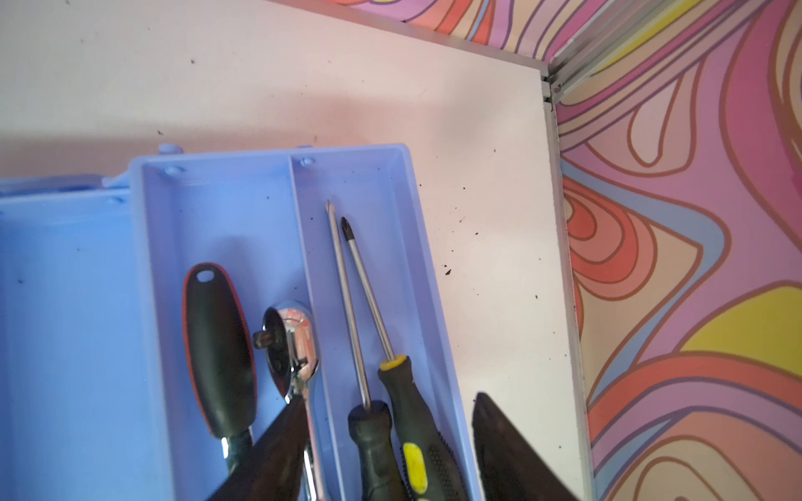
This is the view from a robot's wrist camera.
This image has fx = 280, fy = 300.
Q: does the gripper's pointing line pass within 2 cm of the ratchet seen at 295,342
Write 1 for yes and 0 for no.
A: 0
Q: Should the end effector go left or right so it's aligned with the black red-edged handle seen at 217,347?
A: Left, judging by the image.
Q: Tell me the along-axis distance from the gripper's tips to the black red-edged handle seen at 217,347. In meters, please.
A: Still 0.024 m.
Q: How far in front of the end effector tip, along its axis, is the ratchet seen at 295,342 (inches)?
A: 1.1 in.
